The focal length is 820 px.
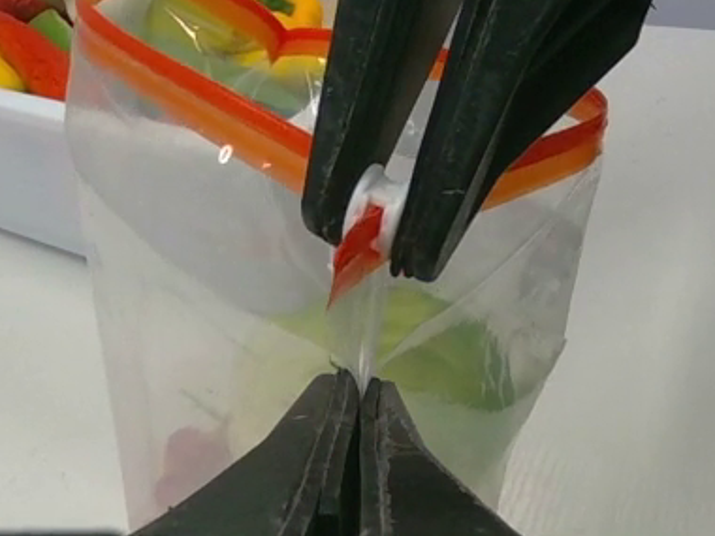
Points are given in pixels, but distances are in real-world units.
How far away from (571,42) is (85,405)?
382 mm

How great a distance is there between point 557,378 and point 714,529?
0.357ft

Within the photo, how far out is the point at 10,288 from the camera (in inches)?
21.47

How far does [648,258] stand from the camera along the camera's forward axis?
48.7 centimetres

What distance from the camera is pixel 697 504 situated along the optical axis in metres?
0.362

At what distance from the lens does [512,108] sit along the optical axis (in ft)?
0.465

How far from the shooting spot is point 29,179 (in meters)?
0.495

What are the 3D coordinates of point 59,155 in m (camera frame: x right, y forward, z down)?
(-0.160, 0.447, -0.060)

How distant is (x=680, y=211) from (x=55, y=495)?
0.403m

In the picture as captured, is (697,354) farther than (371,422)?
Yes

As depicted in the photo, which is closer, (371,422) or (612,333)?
(371,422)

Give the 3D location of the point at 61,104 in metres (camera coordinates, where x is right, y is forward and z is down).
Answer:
(-0.148, 0.418, -0.082)

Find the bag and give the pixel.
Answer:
(183,271)

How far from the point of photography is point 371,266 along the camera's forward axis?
0.148 m

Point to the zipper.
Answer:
(179, 70)

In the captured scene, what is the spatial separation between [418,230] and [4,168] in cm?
42.8

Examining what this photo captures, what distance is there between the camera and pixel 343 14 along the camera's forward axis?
0.136 meters

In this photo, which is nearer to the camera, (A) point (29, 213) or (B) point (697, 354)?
(B) point (697, 354)

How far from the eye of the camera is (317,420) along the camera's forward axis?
119mm
